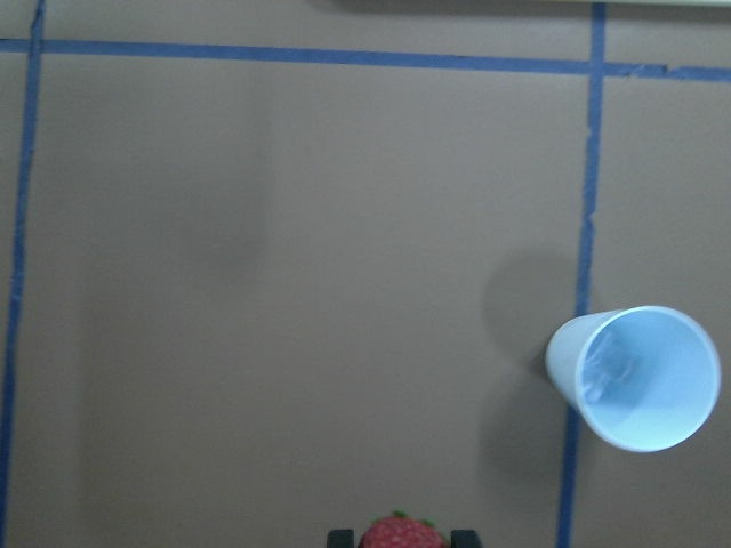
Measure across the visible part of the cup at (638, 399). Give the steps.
Physical size ≈ 8.3 cm
Edges: (624, 310), (646, 451)
Apparent size = sqrt((646 - 624)^2 + (451 - 310)^2) = 143 px
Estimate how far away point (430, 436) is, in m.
0.366
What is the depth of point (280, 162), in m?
0.370
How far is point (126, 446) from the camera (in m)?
0.369
